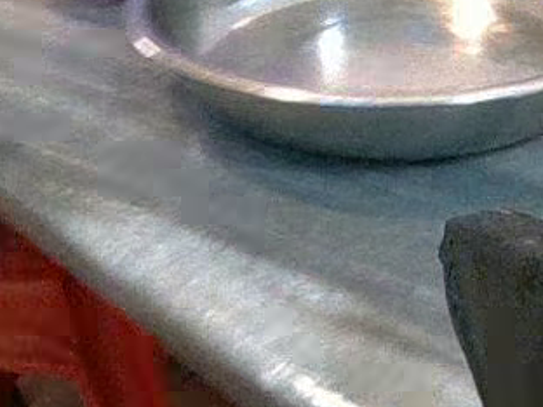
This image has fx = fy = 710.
Query: Let me check the distance from the spot at (155,106) to the spot at (326,298). Report lengths in mm.
Result: A straight line from the spot at (155,106) to the spot at (326,298) would be 103mm long.
Query: Tell me how far into the scene the spot at (141,376) sits, measured from the camera. Report lengths in mm.
Result: The depth at the spot at (141,376) is 559mm.
Query: Find the depth of the spot at (348,167). Report lengths in mm.
Result: The z-distance from the camera to the spot at (348,167) is 185mm.
Query: whether the spot at (326,298) is farther from the viewer than the spot at (211,207)
Return a boolean.
Result: false
Query: camera to the spot at (155,106) distance pls
Report lengths in mm.
Result: The spot at (155,106) sits 225mm from the camera.
